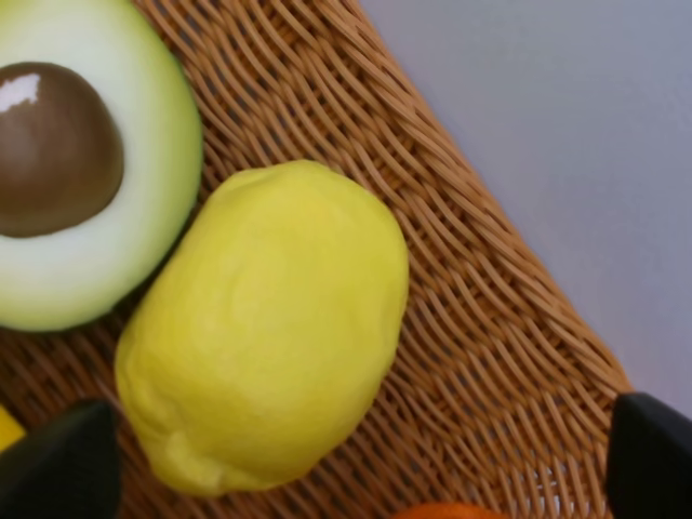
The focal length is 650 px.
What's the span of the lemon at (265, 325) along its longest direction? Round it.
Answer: 8 centimetres
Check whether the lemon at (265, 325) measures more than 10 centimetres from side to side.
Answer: No
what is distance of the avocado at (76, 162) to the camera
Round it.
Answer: 13 centimetres
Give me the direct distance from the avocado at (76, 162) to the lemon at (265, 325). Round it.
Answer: 5 centimetres
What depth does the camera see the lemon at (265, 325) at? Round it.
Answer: 13 centimetres
